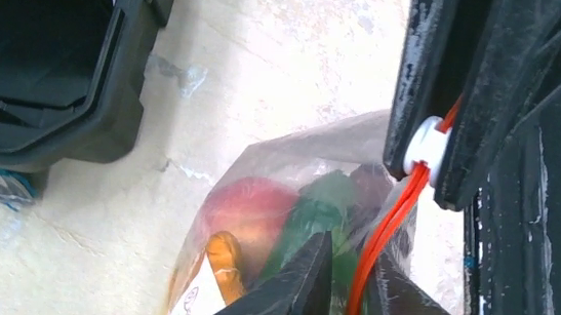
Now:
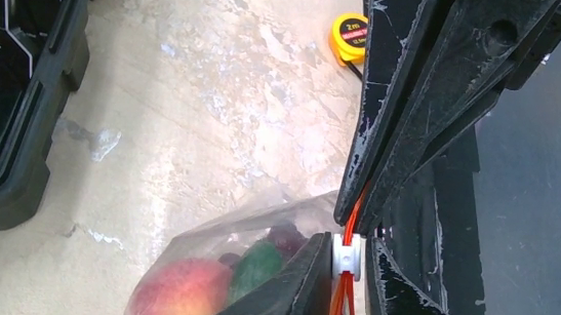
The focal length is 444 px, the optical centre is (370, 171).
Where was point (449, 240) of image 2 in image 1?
[556, 186]
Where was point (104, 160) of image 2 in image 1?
[192, 96]
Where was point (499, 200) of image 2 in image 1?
out of view
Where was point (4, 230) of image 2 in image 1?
[106, 163]
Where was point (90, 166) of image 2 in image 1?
[180, 102]
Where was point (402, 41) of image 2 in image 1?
moved
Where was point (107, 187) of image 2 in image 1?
[196, 123]
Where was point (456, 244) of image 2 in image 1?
out of view
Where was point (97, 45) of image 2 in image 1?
out of view
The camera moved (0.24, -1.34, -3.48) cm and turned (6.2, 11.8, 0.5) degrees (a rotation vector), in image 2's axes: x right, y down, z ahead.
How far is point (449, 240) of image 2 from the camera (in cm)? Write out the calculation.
Same point in image 1: (556, 186)
Lens distortion: small
Corrected for the turn = (556, 186) rotated by (-6.2, -11.8, -0.5) degrees = (457, 231)
Shift in y = 231 − 240 = -9 px, too small to triangulate
Depth ≈ 46.6 cm
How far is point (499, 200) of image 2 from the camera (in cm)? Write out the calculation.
Same point in image 1: out of view, so can't triangulate
Depth ≈ 50.9 cm
